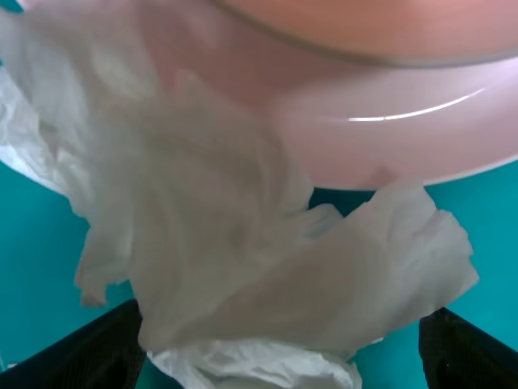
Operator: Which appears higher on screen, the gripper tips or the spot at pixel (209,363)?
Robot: In the photo, the gripper tips appear higher than the spot at pixel (209,363).
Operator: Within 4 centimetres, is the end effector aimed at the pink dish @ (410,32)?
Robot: No.
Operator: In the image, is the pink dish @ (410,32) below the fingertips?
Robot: No.
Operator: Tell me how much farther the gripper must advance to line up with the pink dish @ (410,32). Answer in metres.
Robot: I'd say 0.027 metres.
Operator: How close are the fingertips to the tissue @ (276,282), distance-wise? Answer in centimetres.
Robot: It measures 2.0 centimetres.
